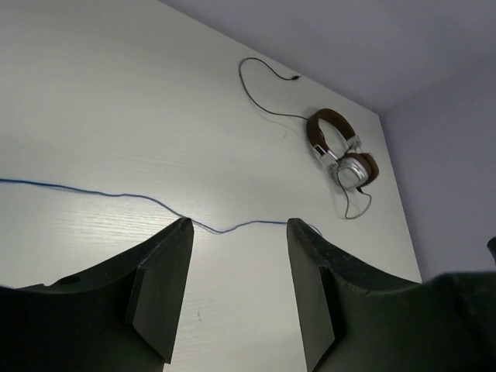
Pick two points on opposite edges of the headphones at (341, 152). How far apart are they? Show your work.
Physical size ≈ 19.3 cm
Edge pixels: (314, 113), (364, 185)
Size in the image = √((364 - 314)² + (185 - 113)²) = 88 px
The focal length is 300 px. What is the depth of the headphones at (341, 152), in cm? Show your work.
Distance = focal length × physical size / size in the image = 300 × 19.3 / 88 = 65.8 cm
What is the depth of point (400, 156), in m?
0.907
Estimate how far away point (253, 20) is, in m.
0.584
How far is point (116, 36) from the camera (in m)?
0.444
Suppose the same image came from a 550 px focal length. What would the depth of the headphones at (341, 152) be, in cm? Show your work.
Distance = focal length × physical size / size in the image = 550 × 19.3 / 88 = 120.6 cm
